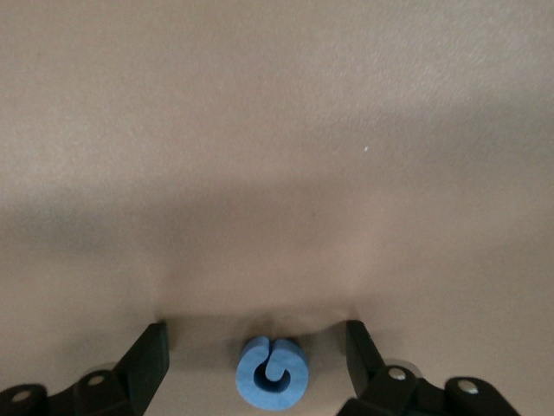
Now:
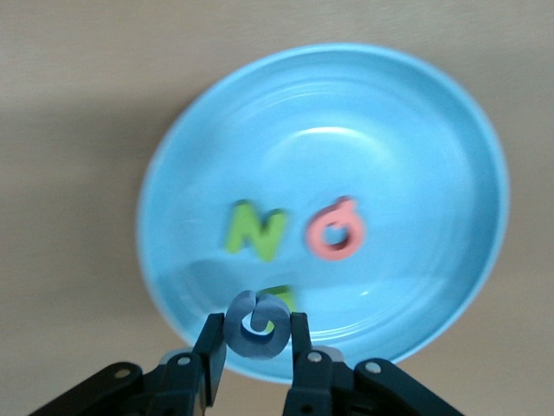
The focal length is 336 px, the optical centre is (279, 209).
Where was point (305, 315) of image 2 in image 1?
on the gripper
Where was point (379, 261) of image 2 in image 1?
out of view
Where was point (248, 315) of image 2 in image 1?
moved
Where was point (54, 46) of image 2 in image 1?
out of view
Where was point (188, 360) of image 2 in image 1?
on the gripper
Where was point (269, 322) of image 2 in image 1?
moved
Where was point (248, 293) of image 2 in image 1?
moved
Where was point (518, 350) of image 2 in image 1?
out of view
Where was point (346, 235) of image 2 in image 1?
out of view
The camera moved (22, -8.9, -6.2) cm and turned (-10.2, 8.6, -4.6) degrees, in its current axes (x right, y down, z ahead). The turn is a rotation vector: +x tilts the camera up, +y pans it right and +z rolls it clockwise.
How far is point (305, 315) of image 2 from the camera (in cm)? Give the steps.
Match in image 1: it moves with the camera, so can't triangulate
Depth ≈ 15.5 cm
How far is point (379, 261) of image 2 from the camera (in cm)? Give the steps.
Match in image 1: out of view, so can't triangulate
Depth ≈ 21.0 cm
